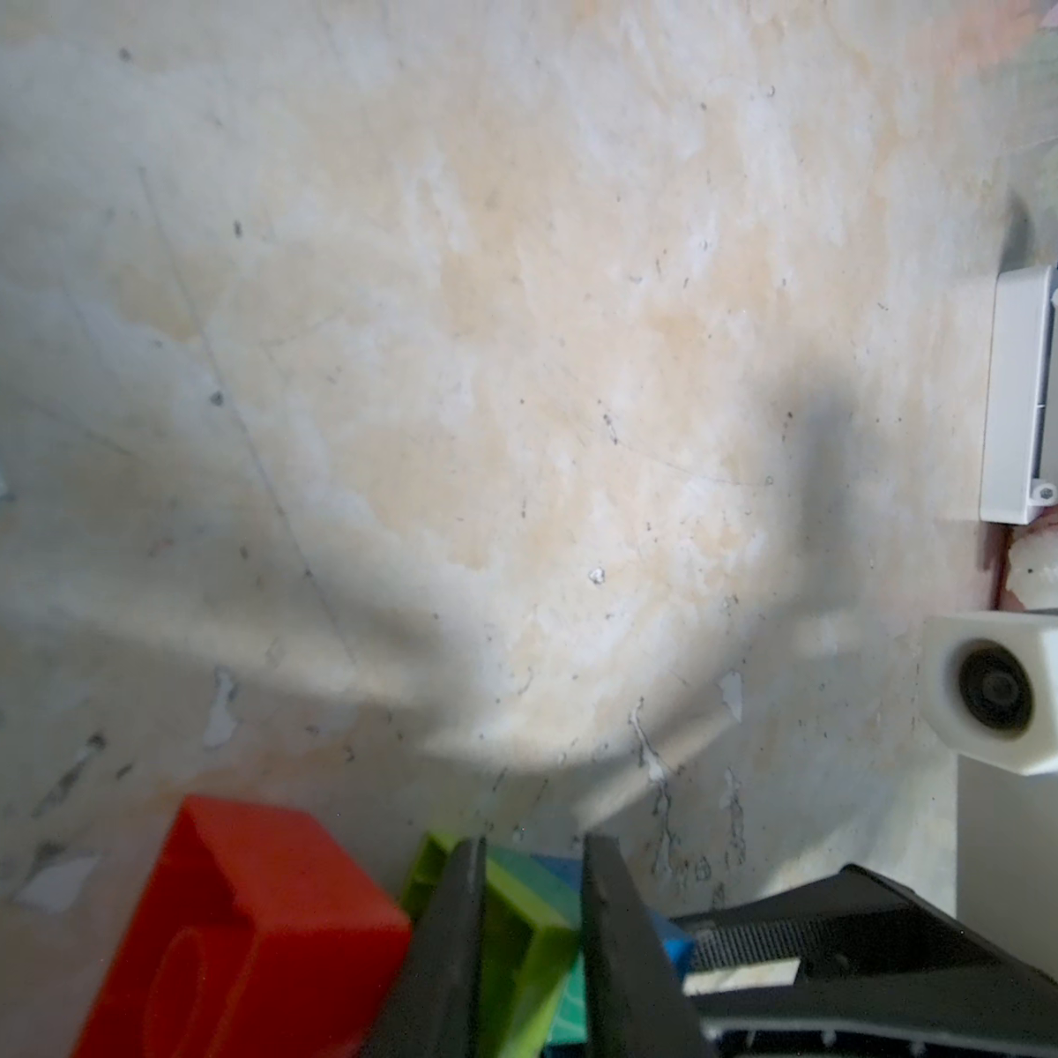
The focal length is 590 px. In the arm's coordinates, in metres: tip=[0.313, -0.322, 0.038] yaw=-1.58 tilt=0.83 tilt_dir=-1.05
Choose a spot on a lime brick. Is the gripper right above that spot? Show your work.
Lime brick: at (530, 927)
Spot straight below the gripper: (539, 867)
Offset right in the image ≈ -0.010 m
Offset up in the image ≈ 0.000 m
Image right, in the arm's axes = (cos(yaw), sin(yaw)) = (cos(-1.58), sin(-1.58)) = (-0.009, -1.000)
Image up, in the arm's axes = (-sin(yaw), cos(yaw)) = (1.000, -0.009)
Move = offset right × image right + offset up × image up = -0.010 × (-0.009, -1.000) + 0.000 × (1.000, -0.009) = (0.000, 0.010) m
Target = tip + move = (0.313, -0.322) + (0.000, 0.010) = (0.313, -0.312) m
Length of the move = √(0.000² + 0.010²) = 0.010 m
Lined up (within 0.02 m)? 0.010 < 0.02, so yes
